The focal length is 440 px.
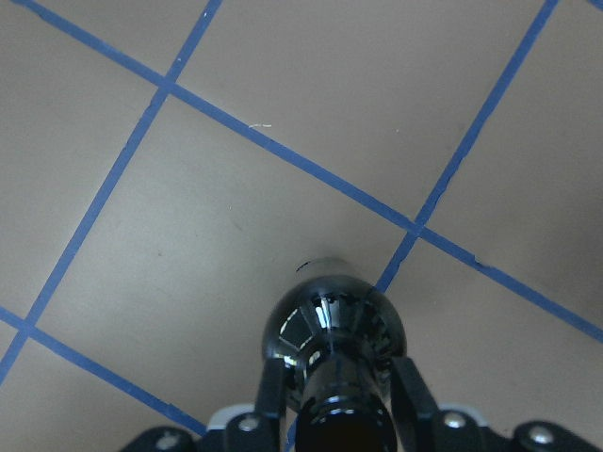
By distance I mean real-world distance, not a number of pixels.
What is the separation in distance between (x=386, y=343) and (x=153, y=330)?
0.238 meters

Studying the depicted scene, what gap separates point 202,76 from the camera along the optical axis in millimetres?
365

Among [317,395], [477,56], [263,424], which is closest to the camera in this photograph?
[263,424]

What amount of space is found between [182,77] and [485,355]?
345 mm

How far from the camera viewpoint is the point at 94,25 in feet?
1.198

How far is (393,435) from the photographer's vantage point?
125mm

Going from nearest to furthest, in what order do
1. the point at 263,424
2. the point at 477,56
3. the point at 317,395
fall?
the point at 263,424
the point at 317,395
the point at 477,56

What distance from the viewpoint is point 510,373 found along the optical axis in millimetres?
364

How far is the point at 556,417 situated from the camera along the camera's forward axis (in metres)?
0.364

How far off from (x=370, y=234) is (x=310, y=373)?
0.678ft

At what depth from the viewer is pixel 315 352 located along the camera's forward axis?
0.183 meters

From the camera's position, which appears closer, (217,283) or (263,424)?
(263,424)

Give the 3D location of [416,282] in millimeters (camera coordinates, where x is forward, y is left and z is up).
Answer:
(364, -93, -48)

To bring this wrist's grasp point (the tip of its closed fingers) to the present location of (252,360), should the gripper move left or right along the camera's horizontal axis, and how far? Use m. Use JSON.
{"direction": "left", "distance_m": 0.057}

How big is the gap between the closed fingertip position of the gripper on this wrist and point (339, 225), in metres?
0.213

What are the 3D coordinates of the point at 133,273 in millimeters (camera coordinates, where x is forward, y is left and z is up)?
(369, 146, -41)

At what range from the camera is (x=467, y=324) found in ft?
1.195

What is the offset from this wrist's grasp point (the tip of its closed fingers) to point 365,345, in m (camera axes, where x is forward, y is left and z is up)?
(0.032, -0.014, 0.005)

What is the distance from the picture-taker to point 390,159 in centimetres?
36.3

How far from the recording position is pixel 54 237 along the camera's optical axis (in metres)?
0.369

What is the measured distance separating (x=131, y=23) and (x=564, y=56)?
362 mm

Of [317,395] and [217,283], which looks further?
[217,283]

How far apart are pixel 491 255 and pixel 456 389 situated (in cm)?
11.6

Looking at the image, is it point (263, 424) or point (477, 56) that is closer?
point (263, 424)

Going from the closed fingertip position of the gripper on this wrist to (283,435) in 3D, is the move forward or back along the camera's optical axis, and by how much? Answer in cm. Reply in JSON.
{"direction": "back", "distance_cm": 2.5}

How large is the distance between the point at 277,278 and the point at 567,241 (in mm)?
244

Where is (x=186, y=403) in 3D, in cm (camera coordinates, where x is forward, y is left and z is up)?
(37.0, 10.2, -15.2)
